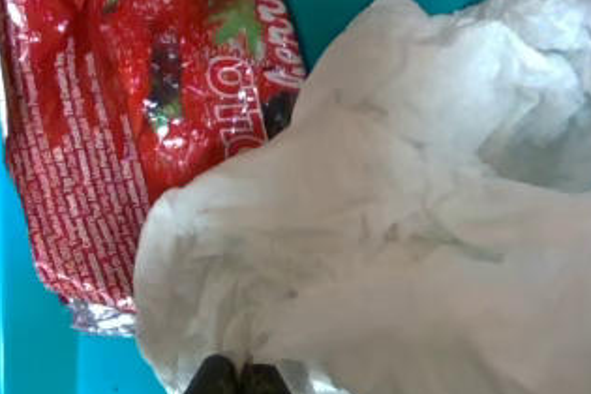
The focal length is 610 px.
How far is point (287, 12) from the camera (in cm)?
11.1
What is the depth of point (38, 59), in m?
0.097
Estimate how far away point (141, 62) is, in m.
0.103
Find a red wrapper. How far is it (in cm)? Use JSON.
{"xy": [152, 68], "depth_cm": 10.4}
